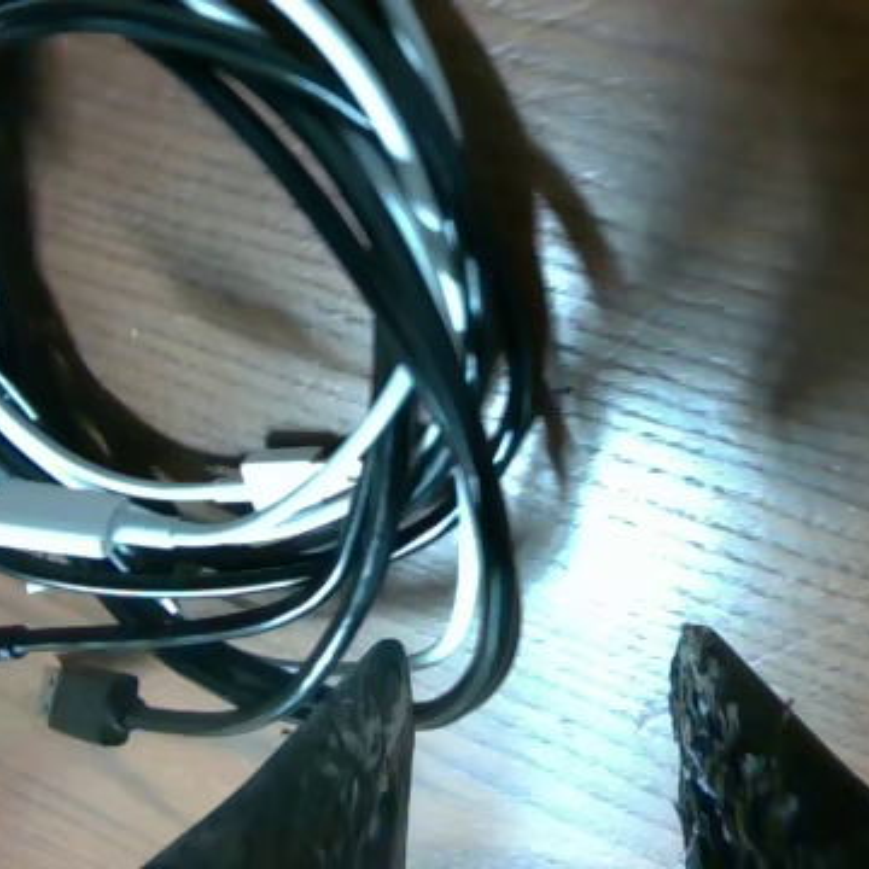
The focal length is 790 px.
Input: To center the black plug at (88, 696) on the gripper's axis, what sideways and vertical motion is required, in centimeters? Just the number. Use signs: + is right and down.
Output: [-10.1, 6.0]
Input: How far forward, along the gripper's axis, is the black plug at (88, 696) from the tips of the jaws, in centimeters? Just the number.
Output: 6.6
